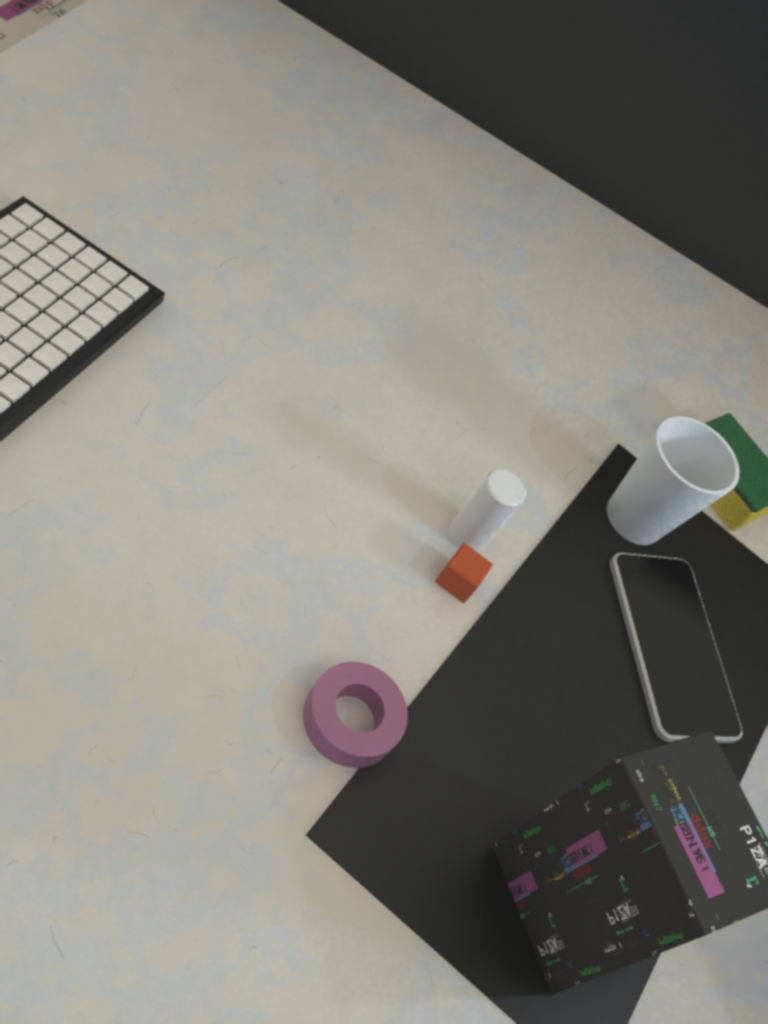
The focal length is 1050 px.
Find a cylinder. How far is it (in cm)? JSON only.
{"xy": [488, 509], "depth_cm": 72.7}
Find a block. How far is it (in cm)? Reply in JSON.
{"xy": [464, 573], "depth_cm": 72.3}
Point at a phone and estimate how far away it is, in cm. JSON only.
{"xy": [674, 648], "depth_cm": 77.6}
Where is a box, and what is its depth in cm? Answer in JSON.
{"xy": [637, 861], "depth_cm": 52.8}
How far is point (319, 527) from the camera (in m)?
0.733
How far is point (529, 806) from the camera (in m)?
0.670
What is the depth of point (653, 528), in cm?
80.9
